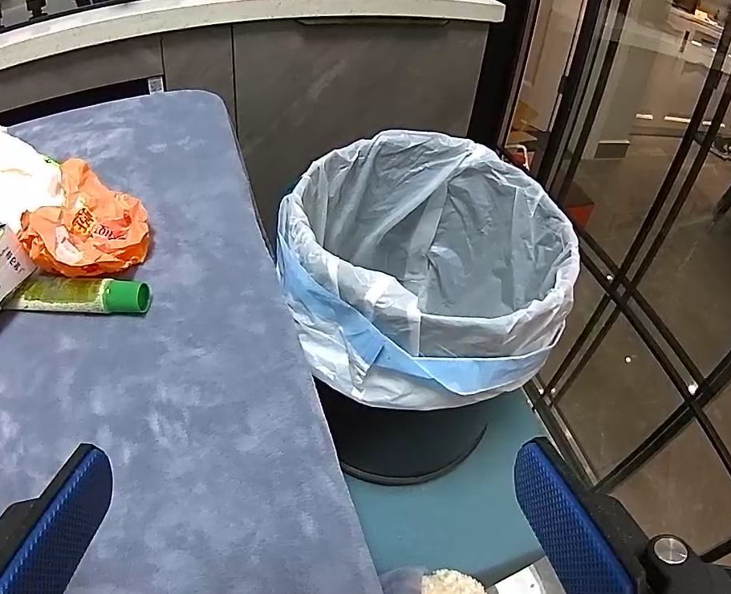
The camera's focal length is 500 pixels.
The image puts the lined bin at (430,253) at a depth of 22.6 inches.
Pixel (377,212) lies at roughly 20.8 inches from the camera.
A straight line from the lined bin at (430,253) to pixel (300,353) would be 12.2 inches long.
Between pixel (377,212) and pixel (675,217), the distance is 20.5 inches.
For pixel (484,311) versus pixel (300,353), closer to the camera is pixel (300,353).
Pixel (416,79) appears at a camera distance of 36.1 inches.
